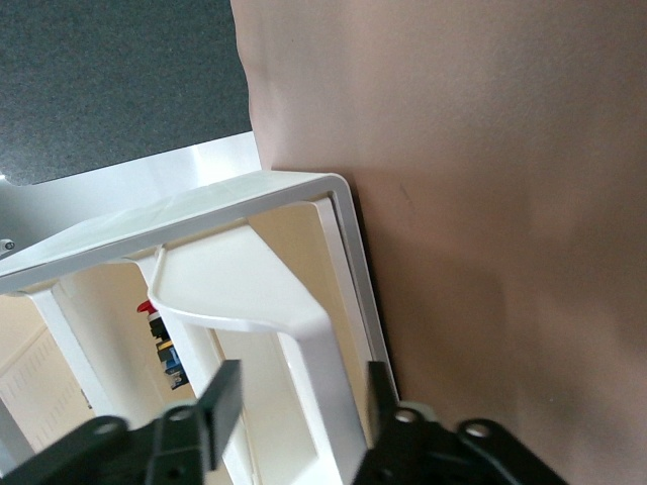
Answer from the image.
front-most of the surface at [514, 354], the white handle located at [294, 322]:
the white handle located at [294, 322]
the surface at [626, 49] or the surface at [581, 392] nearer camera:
the surface at [626, 49]
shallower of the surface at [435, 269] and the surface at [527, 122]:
the surface at [527, 122]
